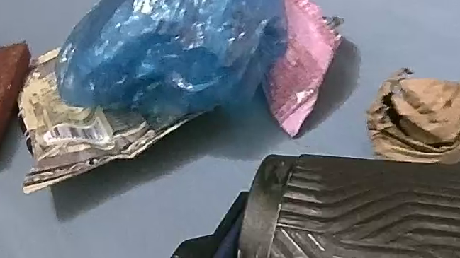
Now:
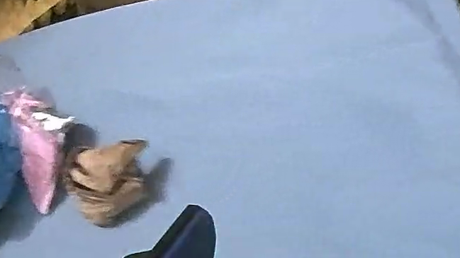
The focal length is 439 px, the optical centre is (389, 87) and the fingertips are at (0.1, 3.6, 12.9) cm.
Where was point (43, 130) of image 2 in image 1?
[320, 23]
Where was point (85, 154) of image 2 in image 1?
[415, 82]
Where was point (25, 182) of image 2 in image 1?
[271, 84]
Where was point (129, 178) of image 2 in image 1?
out of view
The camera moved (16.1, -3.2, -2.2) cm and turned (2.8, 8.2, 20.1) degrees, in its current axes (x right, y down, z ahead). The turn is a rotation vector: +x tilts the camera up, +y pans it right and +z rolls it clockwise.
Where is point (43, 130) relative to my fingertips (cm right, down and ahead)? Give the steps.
Same point in image 1: (320, 23)
Lens distortion: too large to triangulate
Depth ≈ 22.3 cm
Right of the camera ≈ -23.0 cm
Down from the camera ≈ 2.8 cm
From the fingertips = (right, down, depth) − fingertips = (-23.0, 2.8, 22.3) − (0.1, 3.6, 12.9) = (-23.1, -0.8, 9.4) cm
Is that point where the fingertips would close? no
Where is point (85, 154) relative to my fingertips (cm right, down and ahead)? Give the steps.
Same point in image 1: (415, 82)
Lens distortion: too large to triangulate
Depth ≈ 20.6 cm
Right of the camera ≈ -17.5 cm
Down from the camera ≈ 3.8 cm
From the fingertips = (right, down, depth) − fingertips = (-17.5, 3.8, 20.6) − (0.1, 3.6, 12.9) = (-17.6, 0.2, 7.7) cm
Is that point where the fingertips would close? no
